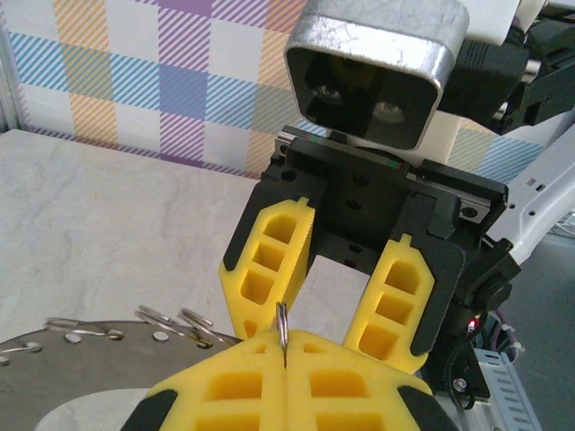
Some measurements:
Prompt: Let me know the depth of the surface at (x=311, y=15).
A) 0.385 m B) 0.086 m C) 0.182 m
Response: B)

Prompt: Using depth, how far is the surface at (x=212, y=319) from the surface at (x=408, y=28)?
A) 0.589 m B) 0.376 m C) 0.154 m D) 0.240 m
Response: B)

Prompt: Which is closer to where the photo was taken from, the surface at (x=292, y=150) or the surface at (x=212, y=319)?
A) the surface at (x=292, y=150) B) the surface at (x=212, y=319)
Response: A)

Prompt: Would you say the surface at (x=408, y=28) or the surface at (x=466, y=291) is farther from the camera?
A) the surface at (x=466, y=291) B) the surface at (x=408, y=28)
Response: A)

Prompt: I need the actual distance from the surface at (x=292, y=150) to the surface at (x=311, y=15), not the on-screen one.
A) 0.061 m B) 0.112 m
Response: A)

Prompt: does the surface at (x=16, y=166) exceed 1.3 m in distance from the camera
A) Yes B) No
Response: B)

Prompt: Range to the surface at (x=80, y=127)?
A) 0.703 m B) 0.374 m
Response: A)

